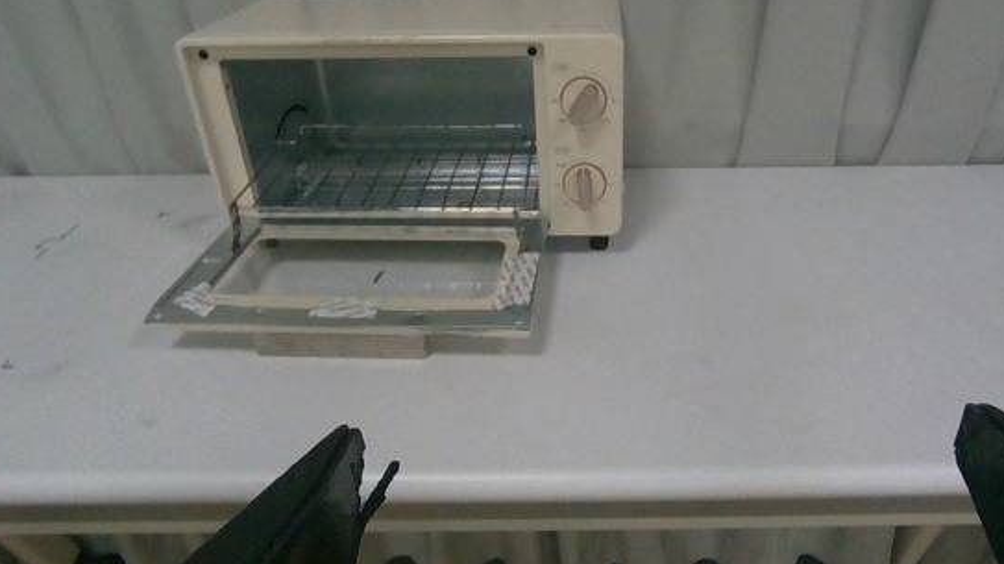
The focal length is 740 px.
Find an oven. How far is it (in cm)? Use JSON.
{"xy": [400, 141], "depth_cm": 77.1}
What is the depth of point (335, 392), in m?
0.512
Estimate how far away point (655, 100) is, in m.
0.768
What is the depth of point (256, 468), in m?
0.448
